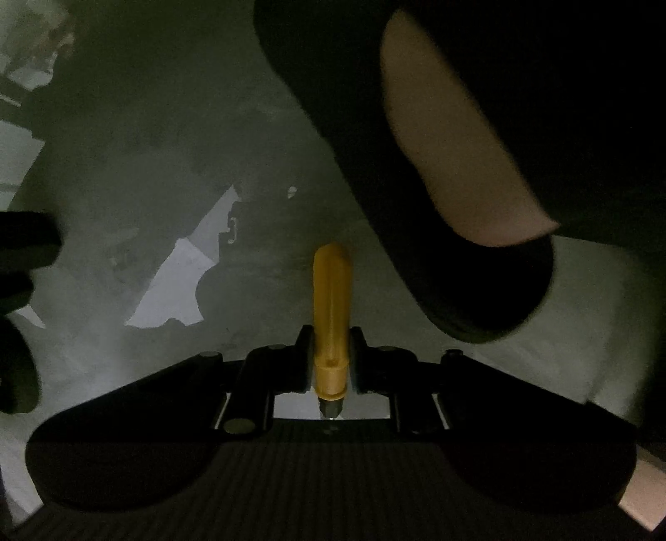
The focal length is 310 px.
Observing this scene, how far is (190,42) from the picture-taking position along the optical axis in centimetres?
10.1

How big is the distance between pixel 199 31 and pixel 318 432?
15.2cm

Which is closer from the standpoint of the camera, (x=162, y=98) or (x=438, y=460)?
(x=438, y=460)

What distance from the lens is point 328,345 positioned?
0.438 feet

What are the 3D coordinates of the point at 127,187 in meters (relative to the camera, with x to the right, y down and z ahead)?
(-0.092, -0.034, 0.117)

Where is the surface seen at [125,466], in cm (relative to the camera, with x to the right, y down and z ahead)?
(-3.9, 3.8, 4.0)

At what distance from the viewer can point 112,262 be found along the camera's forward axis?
12.7 centimetres

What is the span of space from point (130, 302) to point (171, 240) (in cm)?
4.1

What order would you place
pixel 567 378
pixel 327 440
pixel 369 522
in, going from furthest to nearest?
pixel 567 378, pixel 327 440, pixel 369 522

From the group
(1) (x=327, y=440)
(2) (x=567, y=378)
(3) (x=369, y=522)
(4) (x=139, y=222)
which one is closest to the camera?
(3) (x=369, y=522)

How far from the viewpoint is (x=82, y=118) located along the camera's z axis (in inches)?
3.94

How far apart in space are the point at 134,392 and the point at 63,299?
0.113m

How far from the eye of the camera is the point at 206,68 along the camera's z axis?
0.106 m

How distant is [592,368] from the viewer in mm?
184

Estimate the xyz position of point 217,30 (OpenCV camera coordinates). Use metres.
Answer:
(-0.050, -0.100, 0.101)

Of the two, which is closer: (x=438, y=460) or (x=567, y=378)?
(x=438, y=460)

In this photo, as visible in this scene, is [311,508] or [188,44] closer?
[311,508]

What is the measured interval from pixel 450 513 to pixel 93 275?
17.0 cm

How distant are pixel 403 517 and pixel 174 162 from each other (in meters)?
0.139

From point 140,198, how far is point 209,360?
3.12 inches

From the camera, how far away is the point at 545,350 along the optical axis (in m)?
0.171

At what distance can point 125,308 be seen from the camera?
13.4 centimetres

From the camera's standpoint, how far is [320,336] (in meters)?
0.133
